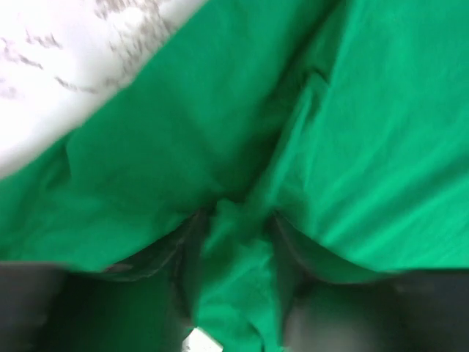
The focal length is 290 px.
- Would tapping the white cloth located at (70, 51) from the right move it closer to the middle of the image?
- no
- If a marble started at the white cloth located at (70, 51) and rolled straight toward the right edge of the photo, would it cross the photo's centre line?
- yes
